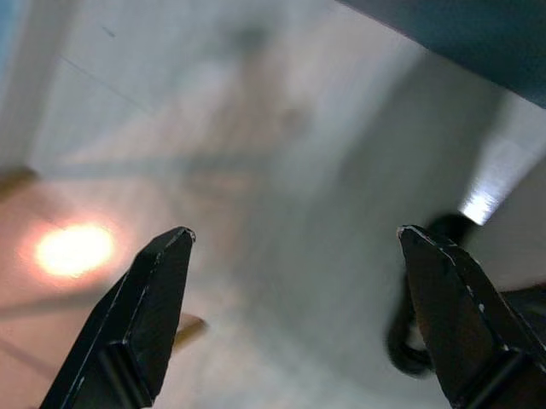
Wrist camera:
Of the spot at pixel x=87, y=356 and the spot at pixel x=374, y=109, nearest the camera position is the spot at pixel x=87, y=356.
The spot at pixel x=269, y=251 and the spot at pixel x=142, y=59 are 33 centimetres apart.
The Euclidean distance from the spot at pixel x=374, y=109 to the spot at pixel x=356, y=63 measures 6 centimetres.
